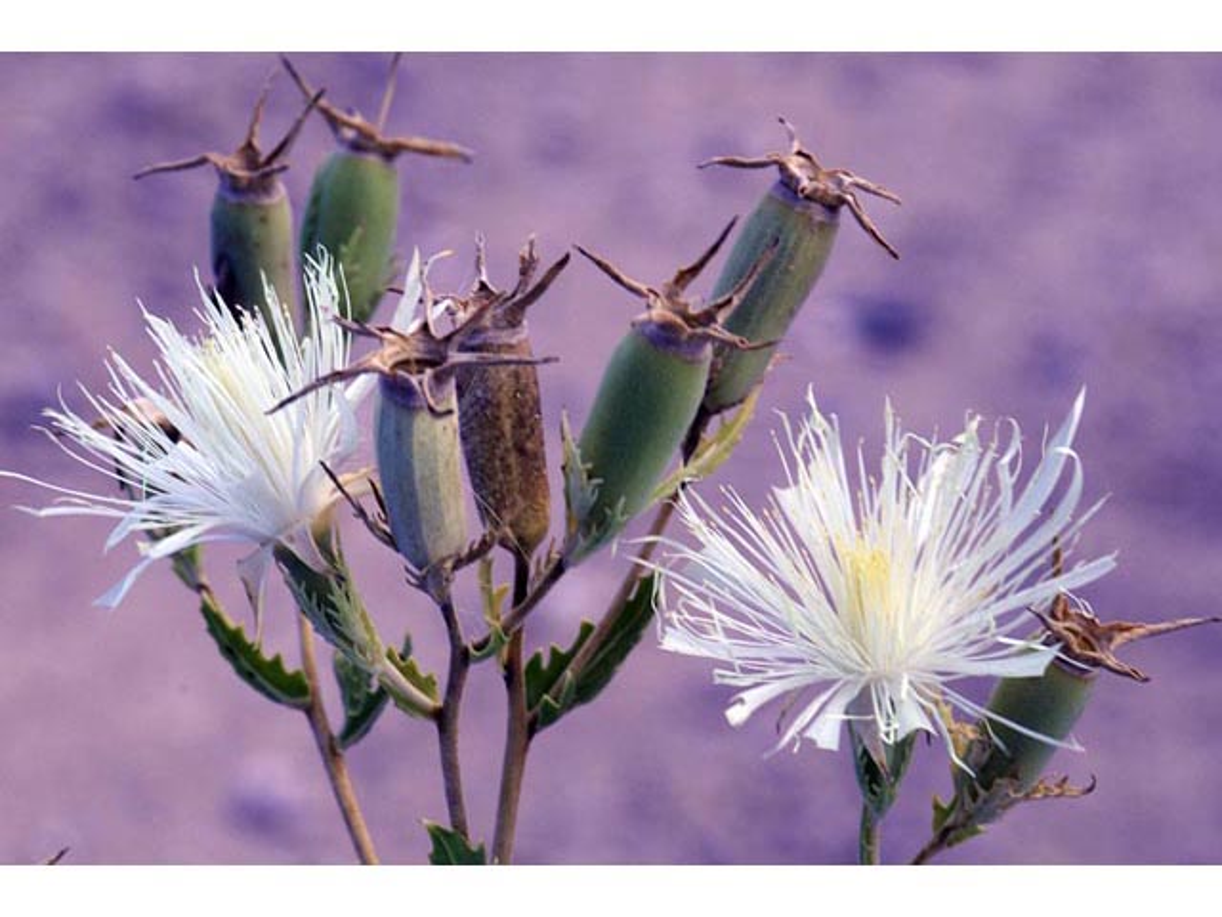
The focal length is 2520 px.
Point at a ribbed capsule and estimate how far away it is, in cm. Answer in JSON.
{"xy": [650, 394], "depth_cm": 36.9}
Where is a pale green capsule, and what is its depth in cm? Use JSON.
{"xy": [793, 260], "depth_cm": 39.3}
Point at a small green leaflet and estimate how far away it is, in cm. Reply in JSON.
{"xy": [254, 660], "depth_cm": 41.7}
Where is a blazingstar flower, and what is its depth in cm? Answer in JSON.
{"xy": [877, 577], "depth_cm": 38.6}
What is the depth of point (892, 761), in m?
0.38
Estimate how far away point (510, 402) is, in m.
0.37
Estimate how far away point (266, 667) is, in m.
0.42
